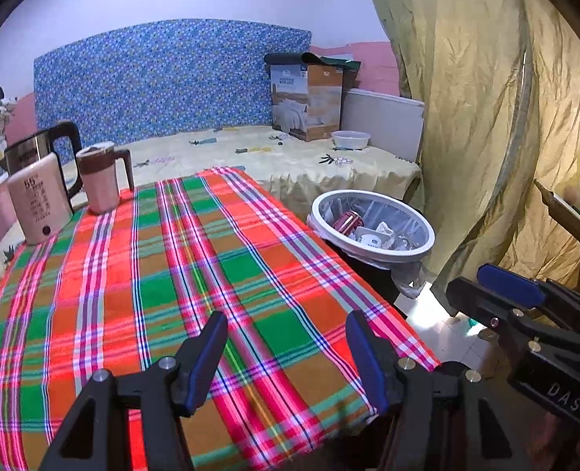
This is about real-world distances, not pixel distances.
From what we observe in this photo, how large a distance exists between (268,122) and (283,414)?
5.853 ft

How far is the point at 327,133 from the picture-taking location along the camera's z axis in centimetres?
145.9

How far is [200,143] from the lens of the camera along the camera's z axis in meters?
1.212

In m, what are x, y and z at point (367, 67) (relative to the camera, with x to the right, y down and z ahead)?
(0.505, -1.103, 1.245)

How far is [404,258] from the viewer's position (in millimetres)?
338

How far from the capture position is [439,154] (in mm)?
944

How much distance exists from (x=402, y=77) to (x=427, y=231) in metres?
1.150

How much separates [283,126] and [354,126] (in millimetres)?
475

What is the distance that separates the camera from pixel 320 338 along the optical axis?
216mm

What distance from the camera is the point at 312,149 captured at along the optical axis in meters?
1.166

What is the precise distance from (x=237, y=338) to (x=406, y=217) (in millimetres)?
438

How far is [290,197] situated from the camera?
822mm

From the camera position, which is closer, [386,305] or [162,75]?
[386,305]

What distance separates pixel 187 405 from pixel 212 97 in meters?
1.668

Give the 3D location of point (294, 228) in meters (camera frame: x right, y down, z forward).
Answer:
(0.007, -0.012, 0.378)

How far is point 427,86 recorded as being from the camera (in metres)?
0.878

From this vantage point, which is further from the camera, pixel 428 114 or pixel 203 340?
pixel 428 114

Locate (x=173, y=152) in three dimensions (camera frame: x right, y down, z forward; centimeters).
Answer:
(-57.3, -42.1, 106.1)

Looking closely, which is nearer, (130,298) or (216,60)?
(130,298)

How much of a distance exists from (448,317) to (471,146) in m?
0.749

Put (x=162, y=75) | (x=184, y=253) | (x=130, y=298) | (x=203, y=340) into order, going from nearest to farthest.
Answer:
(x=203, y=340)
(x=130, y=298)
(x=184, y=253)
(x=162, y=75)

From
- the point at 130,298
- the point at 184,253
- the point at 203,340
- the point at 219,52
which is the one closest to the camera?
the point at 203,340

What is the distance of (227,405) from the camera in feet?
0.493
